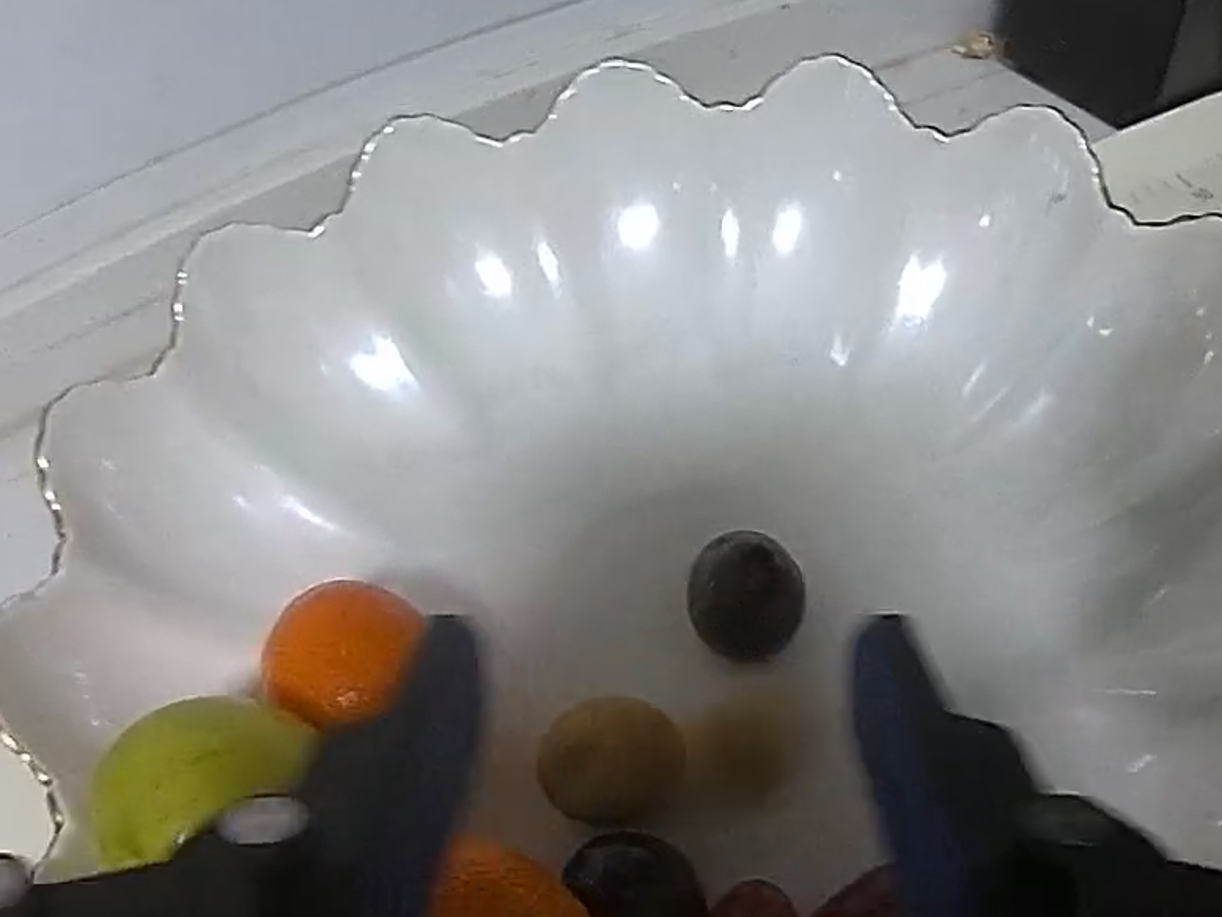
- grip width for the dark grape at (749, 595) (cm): 2.6
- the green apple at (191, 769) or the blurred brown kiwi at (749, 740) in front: green apple
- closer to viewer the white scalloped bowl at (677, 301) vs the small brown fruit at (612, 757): small brown fruit
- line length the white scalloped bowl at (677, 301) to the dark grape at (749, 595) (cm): 9.9
